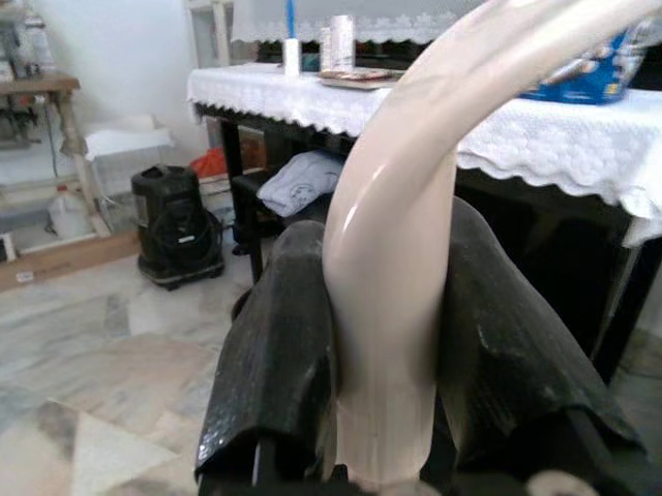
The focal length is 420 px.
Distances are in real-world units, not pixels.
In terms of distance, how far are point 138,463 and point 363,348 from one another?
3.477 ft

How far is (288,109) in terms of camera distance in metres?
1.09

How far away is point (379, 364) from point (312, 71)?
1.25m

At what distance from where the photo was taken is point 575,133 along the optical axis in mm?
581

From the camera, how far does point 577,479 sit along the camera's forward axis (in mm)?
69

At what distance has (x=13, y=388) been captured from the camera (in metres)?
1.11

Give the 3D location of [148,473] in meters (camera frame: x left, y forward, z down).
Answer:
(0.395, 0.895, 0.501)

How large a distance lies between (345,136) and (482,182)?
34.3 cm

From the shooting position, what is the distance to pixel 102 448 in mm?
948

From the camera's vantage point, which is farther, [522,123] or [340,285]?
[522,123]

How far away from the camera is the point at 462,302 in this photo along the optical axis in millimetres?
64

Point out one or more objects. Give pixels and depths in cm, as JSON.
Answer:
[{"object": "curved cream dustpan handle", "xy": [413, 195], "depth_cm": 6.0}]

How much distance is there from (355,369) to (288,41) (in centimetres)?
120.1

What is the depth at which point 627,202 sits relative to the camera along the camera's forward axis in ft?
1.79

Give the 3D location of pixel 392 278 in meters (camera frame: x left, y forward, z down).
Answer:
(-0.009, 0.063, 0.006)

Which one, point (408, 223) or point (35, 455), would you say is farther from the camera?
point (35, 455)

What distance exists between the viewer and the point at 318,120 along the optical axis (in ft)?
3.32
